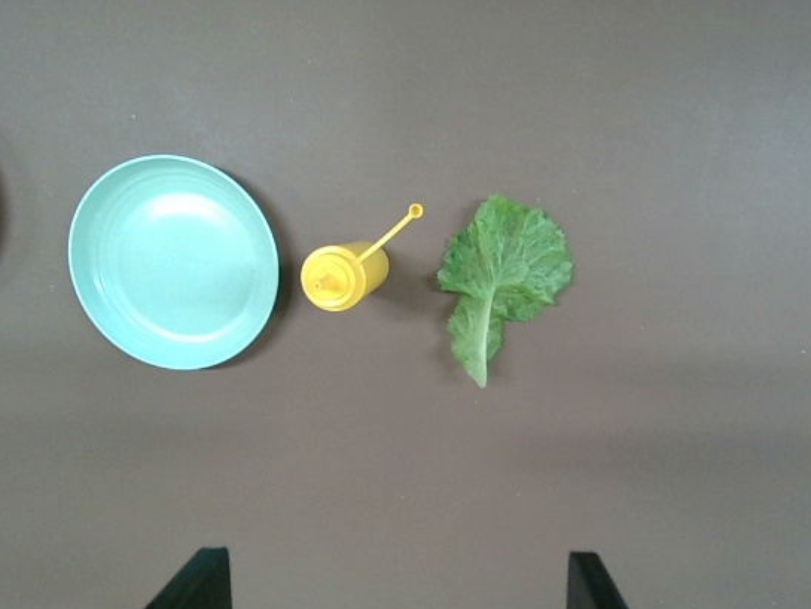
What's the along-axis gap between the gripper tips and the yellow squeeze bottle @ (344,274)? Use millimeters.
253
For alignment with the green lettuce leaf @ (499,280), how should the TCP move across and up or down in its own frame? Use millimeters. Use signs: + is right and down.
(66, -85)
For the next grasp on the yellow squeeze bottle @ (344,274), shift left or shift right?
left
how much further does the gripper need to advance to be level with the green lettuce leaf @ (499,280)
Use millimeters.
380
